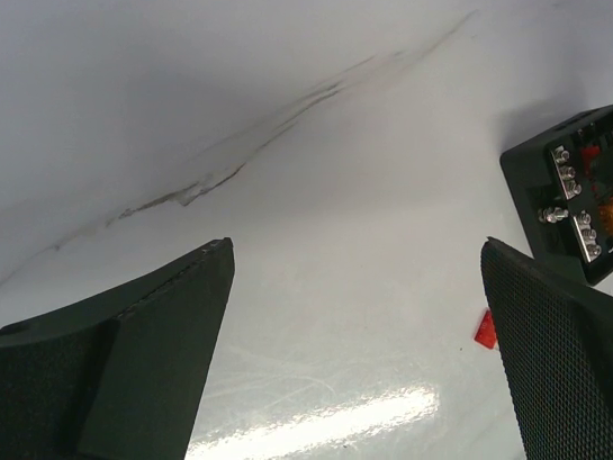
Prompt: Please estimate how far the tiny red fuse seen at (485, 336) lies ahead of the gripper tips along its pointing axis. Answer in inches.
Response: 0.6in.

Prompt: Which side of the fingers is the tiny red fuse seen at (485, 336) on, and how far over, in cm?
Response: 7.9cm right.

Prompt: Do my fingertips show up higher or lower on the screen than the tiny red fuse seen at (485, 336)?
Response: Higher.

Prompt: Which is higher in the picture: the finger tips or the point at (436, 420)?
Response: The finger tips.

